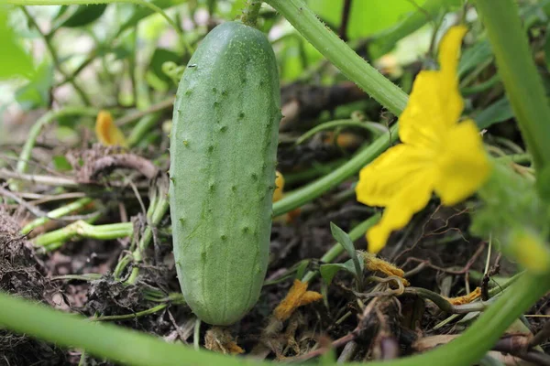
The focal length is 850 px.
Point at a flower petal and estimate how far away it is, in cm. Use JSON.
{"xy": [434, 97], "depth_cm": 24.8}
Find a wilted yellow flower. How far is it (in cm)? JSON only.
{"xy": [425, 150], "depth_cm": 25.4}
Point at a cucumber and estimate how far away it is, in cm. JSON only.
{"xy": [225, 170], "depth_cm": 31.2}
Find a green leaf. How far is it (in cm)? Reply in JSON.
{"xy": [349, 250], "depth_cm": 30.7}
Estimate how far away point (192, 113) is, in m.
0.317
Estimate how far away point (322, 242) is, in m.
0.395
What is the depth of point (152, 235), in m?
0.362
